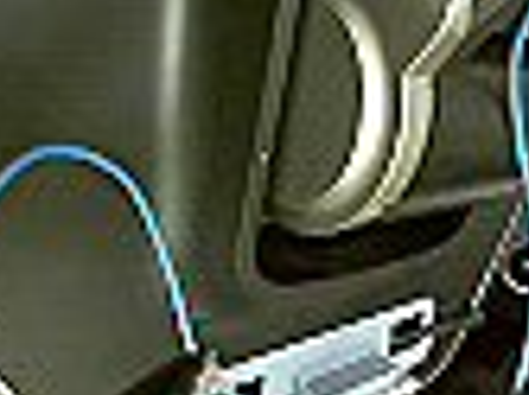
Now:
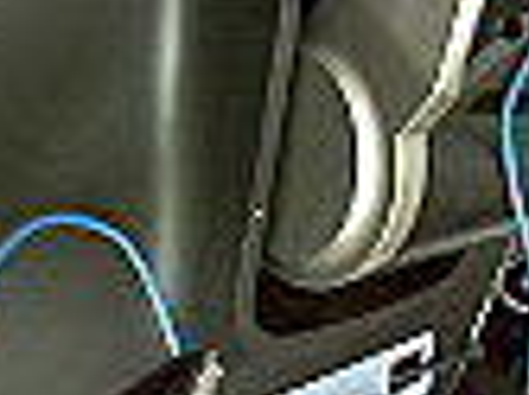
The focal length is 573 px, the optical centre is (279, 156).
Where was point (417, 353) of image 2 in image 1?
[418, 316]
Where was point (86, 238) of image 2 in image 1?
[87, 173]
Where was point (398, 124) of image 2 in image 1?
[404, 61]
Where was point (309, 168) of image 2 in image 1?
[312, 112]
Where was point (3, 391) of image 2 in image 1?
[4, 322]
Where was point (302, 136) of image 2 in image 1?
[307, 80]
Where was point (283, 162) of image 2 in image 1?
[287, 107]
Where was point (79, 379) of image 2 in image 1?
[80, 315]
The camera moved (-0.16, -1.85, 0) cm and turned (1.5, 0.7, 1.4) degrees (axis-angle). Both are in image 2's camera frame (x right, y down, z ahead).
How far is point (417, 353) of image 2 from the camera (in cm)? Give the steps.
In image 1: (418, 316)
Lens distortion: small
With the camera's turn undone = (418, 316) rotated by (-1.5, -0.7, -1.4) degrees = (416, 328)
Shift in y = 328 - 353 = -25 px
Pixels from centre = 328 - 156 = 172 px
Depth = (focal length × move down - pixels from centre × move ahead) / shift = (573 × (-1.85) - 172 × 0) / (-25) = (-1060.05 - 0) / (-25) = -1060.05 / (-25) = 42.4 cm
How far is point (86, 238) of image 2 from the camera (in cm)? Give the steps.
In image 1: (87, 173)
Lens distortion: small
With the camera's turn undone = (87, 173) rotated by (-1.5, -0.7, -1.4) degrees = (80, 193)
Shift in y = 193 - 238 = -45 px
Pixels from centre = 193 - 156 = 37 px
Depth = (focal length × move down - pixels from centre × move ahead) / shift = (573 × (-1.85) - 37 × 0) / (-45) = (-1060.05 - 0) / (-45) = -1060.05 / (-45) = 23.6 cm
